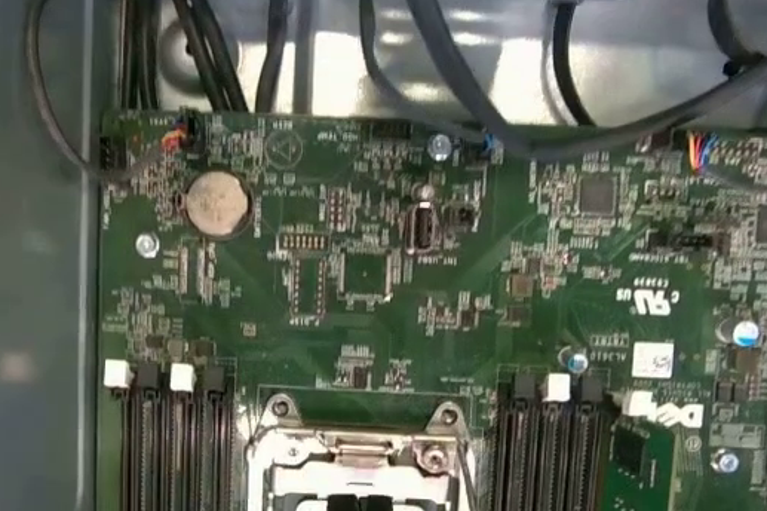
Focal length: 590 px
Euclidean distance the green motherboard at (362,272) to the coin cell battery at (217,204) = 52mm.
range to the green motherboard at (362,272) = 194mm.
the coin cell battery at (217,204) width, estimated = 20mm.
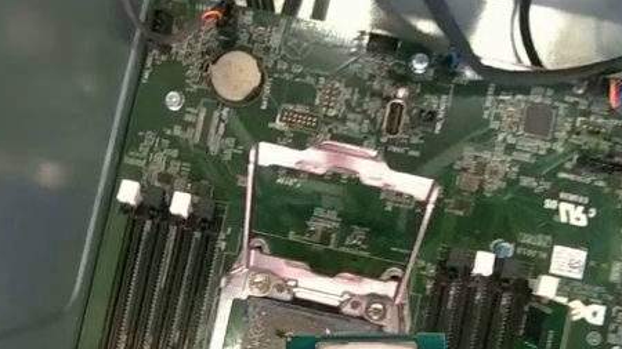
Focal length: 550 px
Euclidean distance the green motherboard at (517,162) to the cpu cover at (339,156) = 72mm.
range to the cpu cover at (339,156) = 220mm.
the round silver coin battery at (235,75) width, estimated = 21mm.
